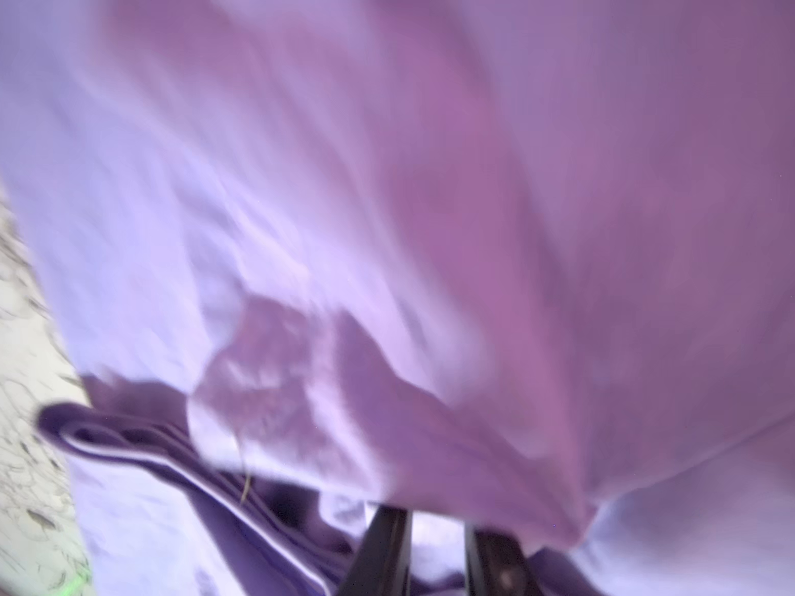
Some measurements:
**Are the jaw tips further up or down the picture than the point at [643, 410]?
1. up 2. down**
2.

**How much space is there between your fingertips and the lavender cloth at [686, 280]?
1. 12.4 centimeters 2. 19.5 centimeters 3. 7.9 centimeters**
3.

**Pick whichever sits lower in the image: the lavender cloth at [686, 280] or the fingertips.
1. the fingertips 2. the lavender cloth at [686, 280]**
1.

